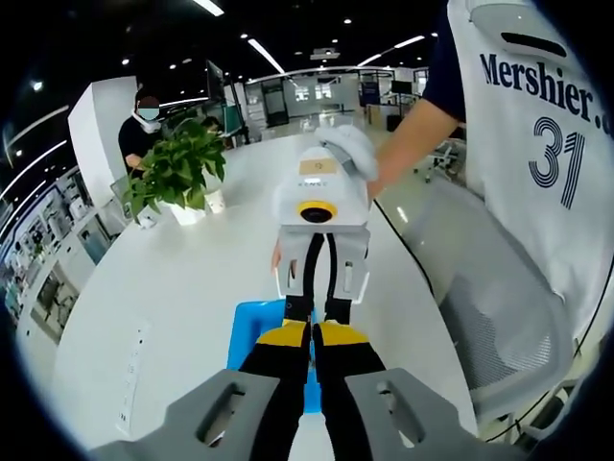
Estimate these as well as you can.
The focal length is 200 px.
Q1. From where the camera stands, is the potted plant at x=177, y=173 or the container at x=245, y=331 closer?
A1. The nearer one is the container.

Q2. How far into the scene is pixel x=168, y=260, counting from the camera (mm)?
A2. Maybe 479 millimetres.

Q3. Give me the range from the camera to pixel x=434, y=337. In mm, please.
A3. The camera is 241 millimetres from pixel x=434, y=337.

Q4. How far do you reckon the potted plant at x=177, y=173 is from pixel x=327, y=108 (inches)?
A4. ~222.4 inches

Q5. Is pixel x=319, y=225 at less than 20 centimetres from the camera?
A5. Yes

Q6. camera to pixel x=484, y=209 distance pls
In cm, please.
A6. 25.1 centimetres or so.

